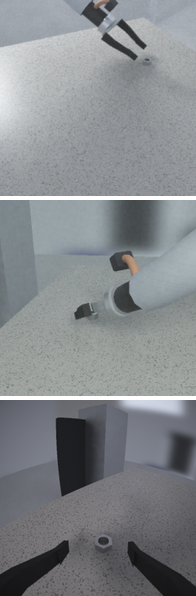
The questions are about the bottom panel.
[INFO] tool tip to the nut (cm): 3.9
